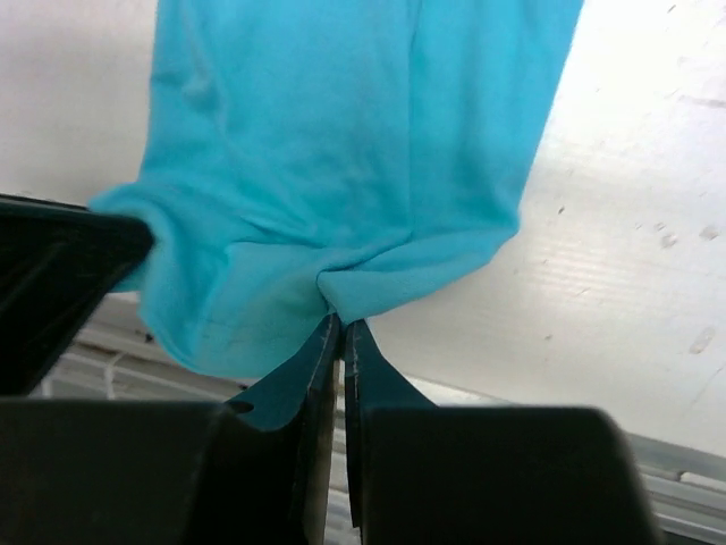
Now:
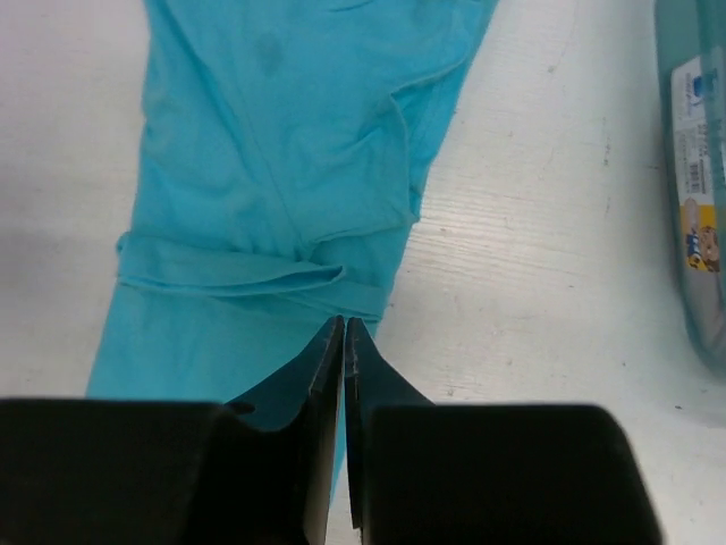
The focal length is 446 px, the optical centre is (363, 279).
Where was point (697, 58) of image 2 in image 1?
out of view
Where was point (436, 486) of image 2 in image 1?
on the gripper
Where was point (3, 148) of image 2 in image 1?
out of view
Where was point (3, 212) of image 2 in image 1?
out of view
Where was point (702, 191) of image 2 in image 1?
out of view
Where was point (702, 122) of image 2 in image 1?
out of view
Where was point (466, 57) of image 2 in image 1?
out of view
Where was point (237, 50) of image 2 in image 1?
out of view
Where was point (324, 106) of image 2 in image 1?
out of view
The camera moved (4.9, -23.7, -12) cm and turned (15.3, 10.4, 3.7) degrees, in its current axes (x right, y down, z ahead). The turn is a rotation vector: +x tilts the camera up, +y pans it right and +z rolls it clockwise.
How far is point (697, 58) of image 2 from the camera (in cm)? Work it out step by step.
In image 1: out of view, so can't triangulate
Depth ≈ 25.0 cm
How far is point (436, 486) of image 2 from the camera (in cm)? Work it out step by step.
In image 1: it moves with the camera, so can't triangulate
Depth ≈ 3.1 cm
